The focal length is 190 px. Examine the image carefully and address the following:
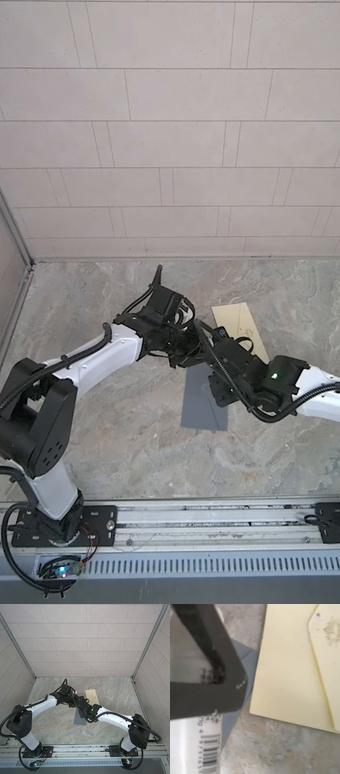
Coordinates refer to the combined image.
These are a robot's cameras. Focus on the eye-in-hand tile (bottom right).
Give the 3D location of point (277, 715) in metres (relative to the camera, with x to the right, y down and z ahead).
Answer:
(0.022, 0.029, 0.239)

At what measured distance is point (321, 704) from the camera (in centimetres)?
25.7

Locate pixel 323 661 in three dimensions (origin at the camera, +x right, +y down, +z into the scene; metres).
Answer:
(0.073, -0.029, 0.267)

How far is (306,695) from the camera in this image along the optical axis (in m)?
0.254

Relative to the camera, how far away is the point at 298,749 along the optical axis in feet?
0.797

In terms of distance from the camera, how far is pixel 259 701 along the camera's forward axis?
0.770 ft

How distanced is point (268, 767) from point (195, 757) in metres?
0.176

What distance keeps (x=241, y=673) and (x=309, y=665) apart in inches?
7.72

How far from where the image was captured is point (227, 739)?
218mm

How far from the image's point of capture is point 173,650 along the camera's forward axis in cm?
6.7

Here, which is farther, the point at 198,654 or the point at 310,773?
the point at 310,773

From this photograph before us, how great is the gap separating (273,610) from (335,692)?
115 millimetres

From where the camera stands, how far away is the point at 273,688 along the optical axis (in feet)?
0.796

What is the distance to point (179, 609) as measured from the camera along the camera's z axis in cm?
5.3

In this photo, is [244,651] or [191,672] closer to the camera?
[191,672]

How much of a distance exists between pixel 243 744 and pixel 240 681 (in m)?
0.160

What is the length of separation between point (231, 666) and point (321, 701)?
0.204m

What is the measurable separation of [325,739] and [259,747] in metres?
0.075

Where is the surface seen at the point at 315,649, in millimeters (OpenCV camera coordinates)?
(64, -43, 266)

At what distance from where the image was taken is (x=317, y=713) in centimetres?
25.4

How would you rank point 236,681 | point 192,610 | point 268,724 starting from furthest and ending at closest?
point 268,724 → point 236,681 → point 192,610

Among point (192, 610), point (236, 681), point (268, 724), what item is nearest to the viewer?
point (192, 610)

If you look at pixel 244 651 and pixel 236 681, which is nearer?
pixel 236 681
